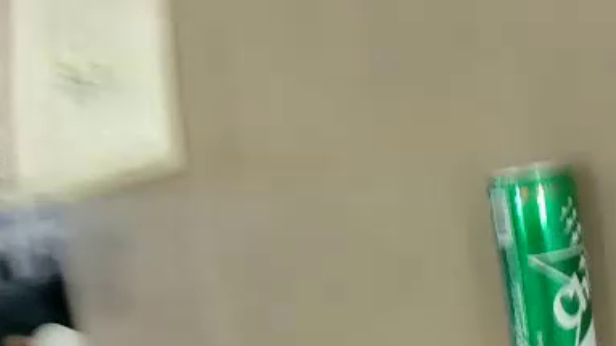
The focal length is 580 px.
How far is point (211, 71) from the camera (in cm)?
54.7
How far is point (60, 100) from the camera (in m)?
0.500
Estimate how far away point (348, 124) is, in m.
0.447
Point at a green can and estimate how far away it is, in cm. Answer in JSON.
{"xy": [536, 208], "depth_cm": 31.1}
